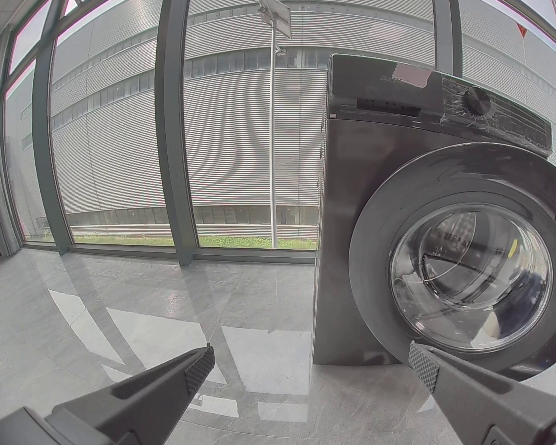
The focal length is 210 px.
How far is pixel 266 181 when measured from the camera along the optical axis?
1.197 m

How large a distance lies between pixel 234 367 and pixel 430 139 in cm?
84.4

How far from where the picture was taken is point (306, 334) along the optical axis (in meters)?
0.737

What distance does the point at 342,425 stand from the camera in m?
0.397

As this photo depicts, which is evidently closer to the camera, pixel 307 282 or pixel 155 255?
pixel 307 282

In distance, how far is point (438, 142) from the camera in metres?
0.318

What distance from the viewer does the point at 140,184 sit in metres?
1.296

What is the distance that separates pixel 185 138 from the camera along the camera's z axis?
117.2 centimetres

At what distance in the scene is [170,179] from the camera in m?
1.104

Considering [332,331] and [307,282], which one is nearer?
[332,331]

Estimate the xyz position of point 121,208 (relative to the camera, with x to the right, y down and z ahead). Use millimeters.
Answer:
(-1159, -122, 1381)

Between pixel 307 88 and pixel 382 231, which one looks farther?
pixel 307 88

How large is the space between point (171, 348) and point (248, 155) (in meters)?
1.005

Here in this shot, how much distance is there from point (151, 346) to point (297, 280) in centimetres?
76.3

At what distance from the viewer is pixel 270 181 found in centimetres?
119.4

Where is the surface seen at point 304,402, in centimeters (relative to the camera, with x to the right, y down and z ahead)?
(6.3, 53.0, 48.1)

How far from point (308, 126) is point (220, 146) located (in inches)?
19.79
